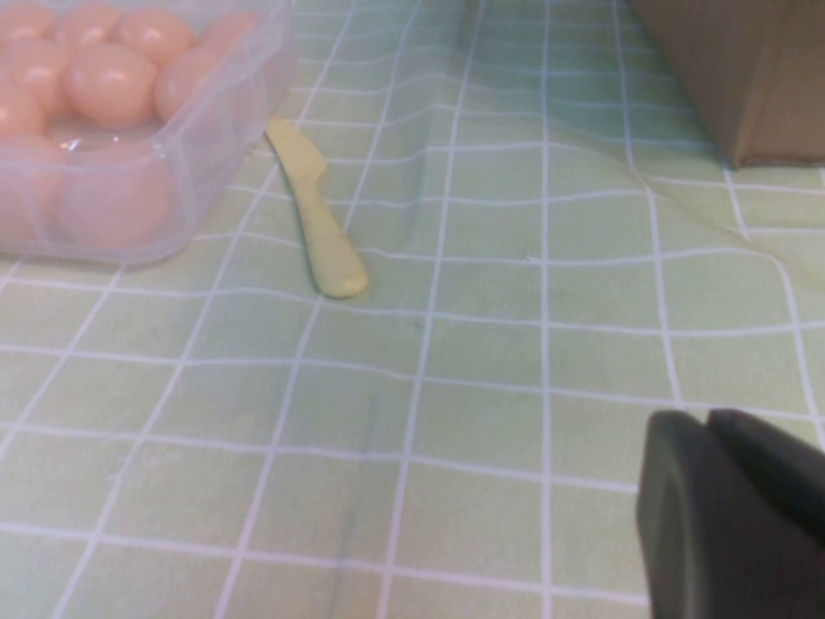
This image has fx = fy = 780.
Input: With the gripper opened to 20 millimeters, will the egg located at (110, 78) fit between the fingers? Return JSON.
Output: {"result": false}
